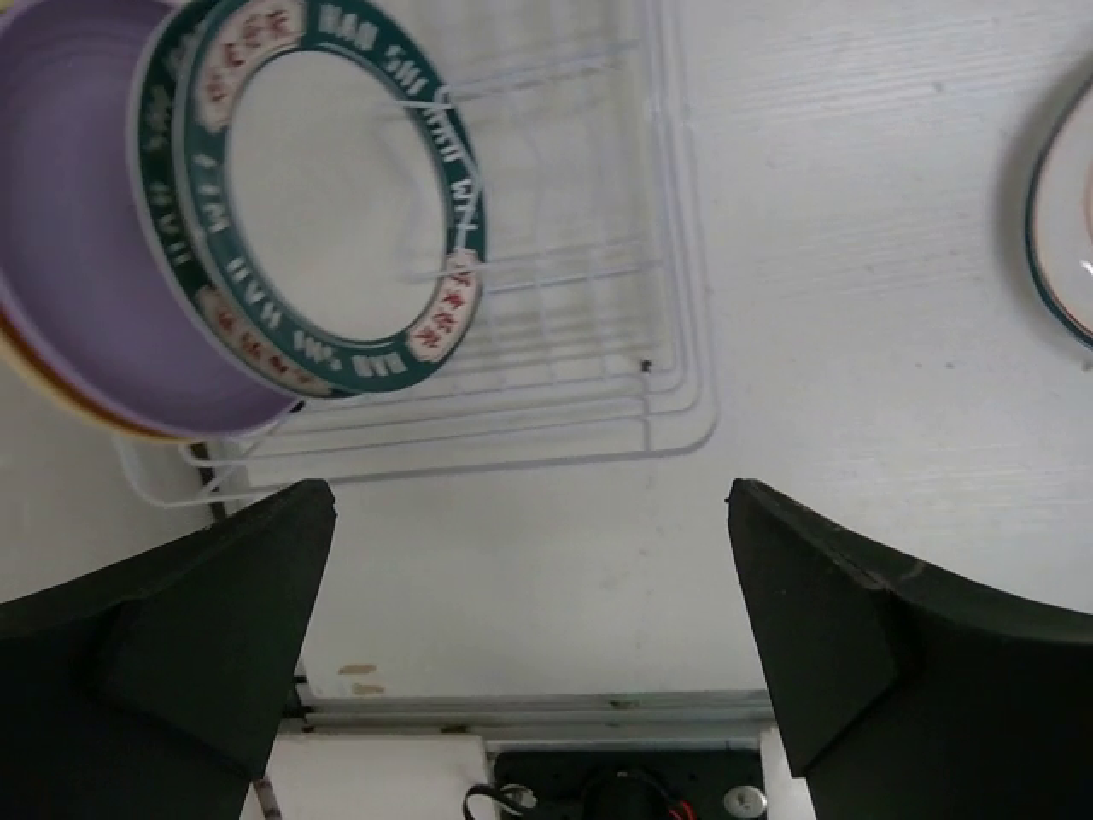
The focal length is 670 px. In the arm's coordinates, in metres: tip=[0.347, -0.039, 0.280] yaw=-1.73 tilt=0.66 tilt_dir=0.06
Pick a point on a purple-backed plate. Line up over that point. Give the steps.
Purple-backed plate: at (86, 294)
Where the gripper would land: (615, 337)
Gap right in the picture ≈ -0.207 m
Gap up in the picture ≈ 0.037 m
Picture right, in the arm's axes = (cos(yaw), sin(yaw)) = (cos(-1.73), sin(-1.73)) = (-0.159, -0.987)
Picture up, in the arm's axes = (-sin(yaw), cos(yaw)) = (0.987, -0.159)
Move = gap right × picture right + gap up × picture up = -0.207 × (-0.159, -0.987) + 0.037 × (0.987, -0.159) = (0.069, 0.198) m
Goal = tip + move = (0.347, -0.039) + (0.069, 0.198) = (0.416, 0.159) m
Distance to move = √(0.069² + 0.198²) = 0.210 m
Already lined up (within 0.02 m)? 0.210 ≥ 0.02, so no
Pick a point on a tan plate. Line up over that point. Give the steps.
Tan plate: at (17, 351)
Where the gripper would land: (615, 337)
Gap right in the picture ≈ -0.204 m
Gap up in the picture ≈ 0.019 m (as if seen from straight overhead; perspective puts the point's pixel below the landing spot)
Picture right, in the arm's axes = (cos(yaw), sin(yaw)) = (cos(-1.73), sin(-1.73)) = (-0.159, -0.987)
Picture up, in the arm's axes = (-sin(yaw), cos(yaw)) = (0.987, -0.159)
Move = gap right × picture right + gap up × picture up = -0.204 × (-0.159, -0.987) + 0.019 × (0.987, -0.159) = (0.051, 0.198) m
Goal = tip + move = (0.347, -0.039) + (0.051, 0.198) = (0.398, 0.159) m
Distance to move = √(0.051² + 0.198²) = 0.204 m
Already lined up (within 0.02 m)? 0.204 ≥ 0.02, so no
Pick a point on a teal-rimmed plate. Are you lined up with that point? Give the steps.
Teal-rimmed plate: at (298, 169)
Where the gripper would land: (615, 337)
Gap right in the picture ≈ -0.135 m
Gap up in the picture ≈ 0.088 m
Picture right, in the arm's axes = (cos(yaw), sin(yaw)) = (cos(-1.73), sin(-1.73)) = (-0.159, -0.987)
Picture up, in the arm's axes = (-sin(yaw), cos(yaw)) = (0.987, -0.159)
Move = gap right × picture right + gap up × picture up = -0.135 × (-0.159, -0.987) + 0.088 × (0.987, -0.159) = (0.108, 0.119) m
Goal = tip + move = (0.347, -0.039) + (0.108, 0.119) = (0.455, 0.080) m
Distance to move = √(0.108² + 0.119²) = 0.161 m
Lined up (within 0.02 m)? 0.161 ≥ 0.02, so no
